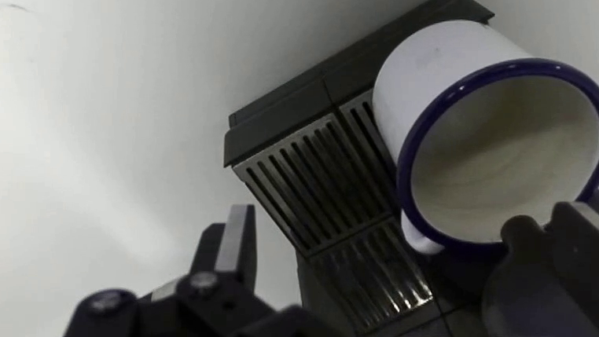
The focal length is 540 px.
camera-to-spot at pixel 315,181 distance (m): 0.316
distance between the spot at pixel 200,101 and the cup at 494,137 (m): 0.191
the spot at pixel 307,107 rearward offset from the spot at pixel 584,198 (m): 0.067
